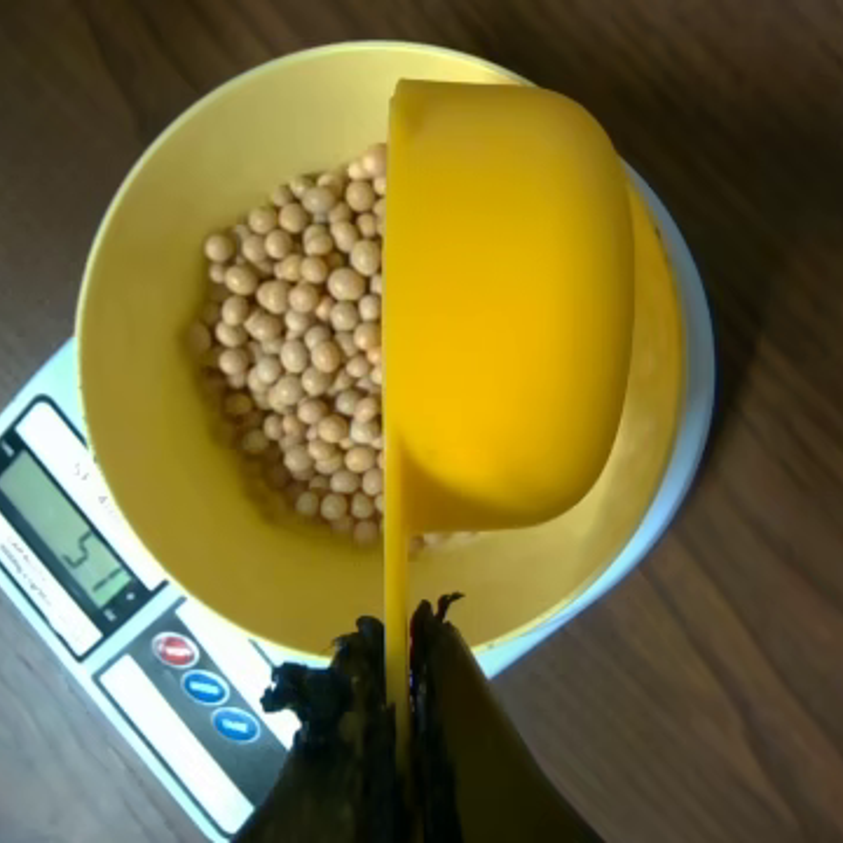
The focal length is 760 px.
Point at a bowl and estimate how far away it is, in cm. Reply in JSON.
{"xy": [289, 118], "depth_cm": 15.6}
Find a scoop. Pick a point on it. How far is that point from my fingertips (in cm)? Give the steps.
Where the fingertips would meet: at (377, 696), depth ≈ 9.5 cm
Scoop: at (509, 200), depth ≈ 8.6 cm
Ahead = object depth - fingertip depth = 8.6 - 9.5 = -0.9 cm
Right of the fingertips ≈ 1.5 cm
Down from the fingertips ≈ -5.9 cm
Total distance = √(ahead² + right² + down²) = √((-0.9)² + 1.5² + (-5.9)²) = 6.2 cm
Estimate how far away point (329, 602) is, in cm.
16.7
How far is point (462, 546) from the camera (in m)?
0.18
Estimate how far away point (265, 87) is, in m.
0.15
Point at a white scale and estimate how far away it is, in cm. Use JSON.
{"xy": [169, 668], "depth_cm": 23.0}
